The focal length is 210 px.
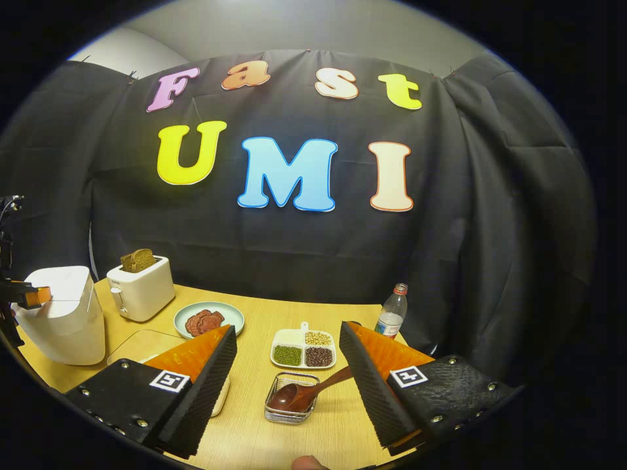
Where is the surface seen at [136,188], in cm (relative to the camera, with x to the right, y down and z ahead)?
(-79.5, -25.0, 68.0)

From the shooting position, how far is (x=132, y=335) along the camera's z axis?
32.4 cm

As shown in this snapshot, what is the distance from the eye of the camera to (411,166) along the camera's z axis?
2.390 feet

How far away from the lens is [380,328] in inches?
16.50

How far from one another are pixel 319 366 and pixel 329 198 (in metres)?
0.594

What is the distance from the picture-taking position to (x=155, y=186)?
0.692 meters

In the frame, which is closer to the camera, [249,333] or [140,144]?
[249,333]

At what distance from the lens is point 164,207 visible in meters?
0.711

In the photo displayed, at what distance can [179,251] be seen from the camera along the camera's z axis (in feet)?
2.444

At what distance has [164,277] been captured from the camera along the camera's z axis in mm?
526

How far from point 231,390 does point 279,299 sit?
0.511m

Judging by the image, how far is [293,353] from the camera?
1.380 feet

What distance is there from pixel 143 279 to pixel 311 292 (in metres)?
0.589

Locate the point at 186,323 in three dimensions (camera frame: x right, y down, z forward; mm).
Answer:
(-339, 278, 449)

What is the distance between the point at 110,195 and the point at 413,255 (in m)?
1.462

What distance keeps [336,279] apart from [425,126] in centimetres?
83.7

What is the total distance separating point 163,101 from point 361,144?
0.969 metres

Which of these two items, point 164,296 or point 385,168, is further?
point 385,168

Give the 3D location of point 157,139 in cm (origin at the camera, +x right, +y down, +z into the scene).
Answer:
(-67.8, -50.5, 65.4)

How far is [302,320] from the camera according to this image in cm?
59.5
